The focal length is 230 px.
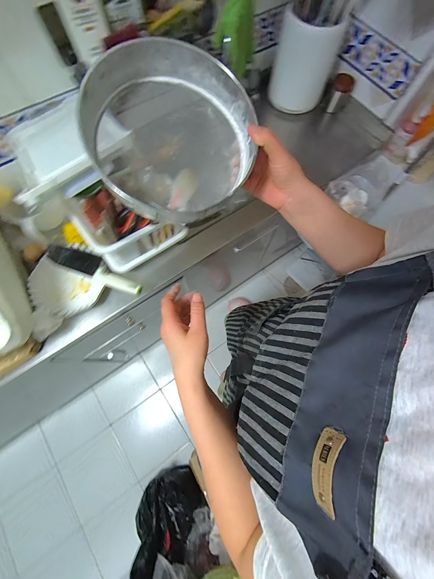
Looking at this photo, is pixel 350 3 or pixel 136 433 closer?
pixel 350 3

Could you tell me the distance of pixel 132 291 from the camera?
583mm

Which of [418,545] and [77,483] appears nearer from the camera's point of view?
[418,545]

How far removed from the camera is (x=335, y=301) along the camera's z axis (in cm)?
24.3

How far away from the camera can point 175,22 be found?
51.5cm

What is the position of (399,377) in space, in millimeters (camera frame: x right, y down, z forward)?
(135, 65, 170)

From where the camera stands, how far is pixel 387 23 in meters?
0.72

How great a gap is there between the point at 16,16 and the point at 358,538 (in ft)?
3.04

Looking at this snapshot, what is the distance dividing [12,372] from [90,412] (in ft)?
2.77

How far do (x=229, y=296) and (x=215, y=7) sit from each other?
1.16 m

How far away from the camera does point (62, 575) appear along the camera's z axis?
42.06 inches

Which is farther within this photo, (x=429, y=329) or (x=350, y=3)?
(x=350, y=3)

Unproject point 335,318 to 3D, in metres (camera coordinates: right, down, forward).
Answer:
(0.121, 0.029, 0.234)

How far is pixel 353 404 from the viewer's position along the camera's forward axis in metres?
0.19

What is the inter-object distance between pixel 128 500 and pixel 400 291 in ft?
4.96

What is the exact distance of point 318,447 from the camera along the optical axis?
0.19 m

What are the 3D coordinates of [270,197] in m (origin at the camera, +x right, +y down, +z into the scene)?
(0.080, -0.137, 0.344)

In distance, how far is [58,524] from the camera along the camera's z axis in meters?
1.12

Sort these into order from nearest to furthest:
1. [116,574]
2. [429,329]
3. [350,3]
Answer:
[429,329], [350,3], [116,574]

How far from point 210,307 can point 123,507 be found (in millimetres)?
1069

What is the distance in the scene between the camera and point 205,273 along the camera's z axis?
4.719ft

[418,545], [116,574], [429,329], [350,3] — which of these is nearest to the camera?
[418,545]

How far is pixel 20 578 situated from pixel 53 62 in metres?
2.00
